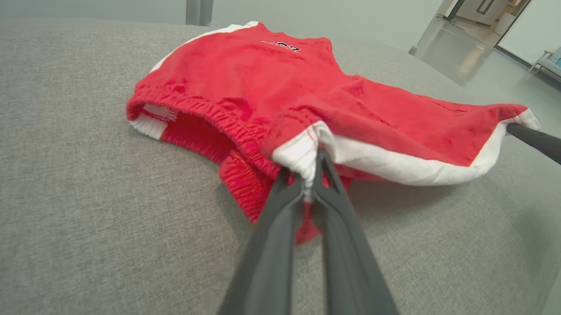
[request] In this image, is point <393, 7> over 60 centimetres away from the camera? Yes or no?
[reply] yes
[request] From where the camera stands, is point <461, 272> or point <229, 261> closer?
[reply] point <229, 261>
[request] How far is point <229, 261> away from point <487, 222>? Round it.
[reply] 23 centimetres
